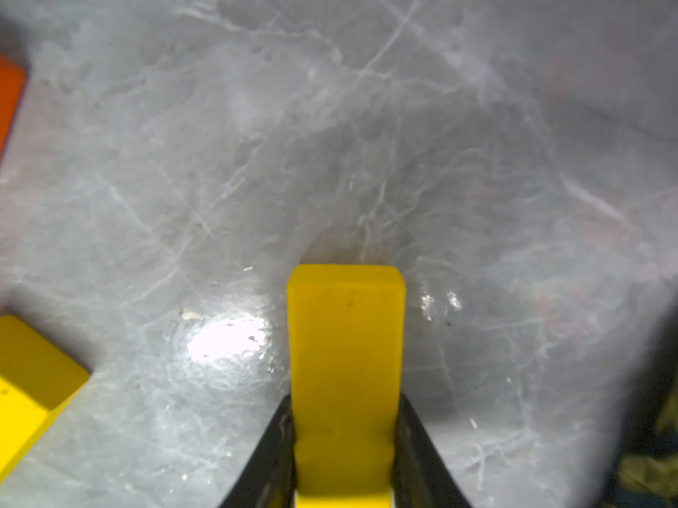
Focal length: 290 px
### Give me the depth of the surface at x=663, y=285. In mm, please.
87 mm

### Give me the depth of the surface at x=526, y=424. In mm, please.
99 mm

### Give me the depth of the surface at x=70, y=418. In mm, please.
95 mm

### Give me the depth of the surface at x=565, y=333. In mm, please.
90 mm

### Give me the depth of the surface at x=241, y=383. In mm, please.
93 mm

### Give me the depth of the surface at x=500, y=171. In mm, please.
78 mm

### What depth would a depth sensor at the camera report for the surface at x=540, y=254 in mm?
84 mm

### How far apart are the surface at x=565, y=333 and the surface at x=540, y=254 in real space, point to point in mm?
27 mm

